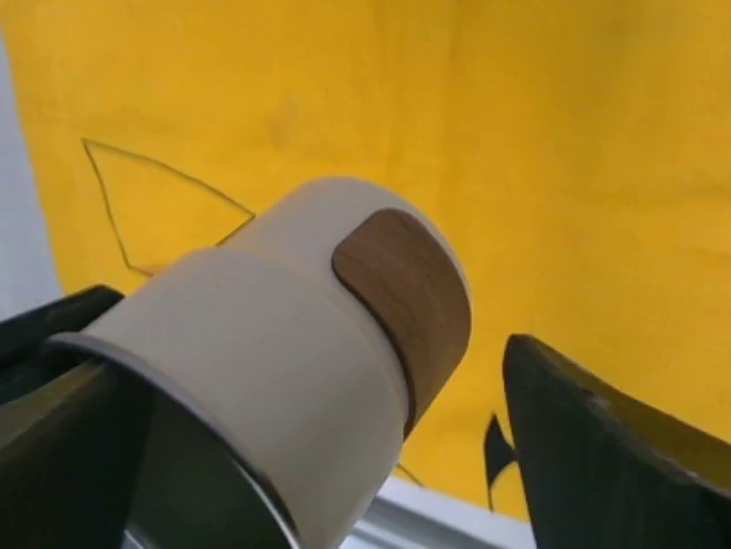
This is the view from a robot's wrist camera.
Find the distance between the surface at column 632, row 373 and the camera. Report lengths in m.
0.338 m from the camera.
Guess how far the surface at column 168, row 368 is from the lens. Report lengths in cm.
Its depth is about 12.7 cm.
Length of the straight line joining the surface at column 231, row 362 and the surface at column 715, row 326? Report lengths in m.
They're about 0.251 m apart.
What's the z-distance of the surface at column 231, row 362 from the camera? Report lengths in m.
The surface at column 231, row 362 sits about 0.131 m away.
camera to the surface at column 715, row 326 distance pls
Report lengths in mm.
310 mm from the camera.
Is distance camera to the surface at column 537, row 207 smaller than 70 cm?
yes
